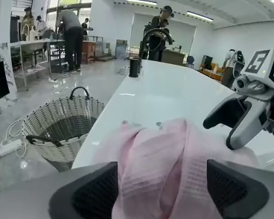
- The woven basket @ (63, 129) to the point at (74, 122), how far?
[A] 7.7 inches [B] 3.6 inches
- B
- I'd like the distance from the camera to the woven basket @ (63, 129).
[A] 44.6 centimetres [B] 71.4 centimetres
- B
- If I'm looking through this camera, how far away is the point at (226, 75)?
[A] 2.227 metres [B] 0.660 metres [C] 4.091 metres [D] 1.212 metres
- A
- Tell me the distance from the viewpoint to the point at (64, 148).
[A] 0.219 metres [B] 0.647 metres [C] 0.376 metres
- C
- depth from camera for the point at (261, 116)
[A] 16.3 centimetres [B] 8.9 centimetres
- B
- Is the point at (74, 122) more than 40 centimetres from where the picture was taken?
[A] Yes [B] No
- A
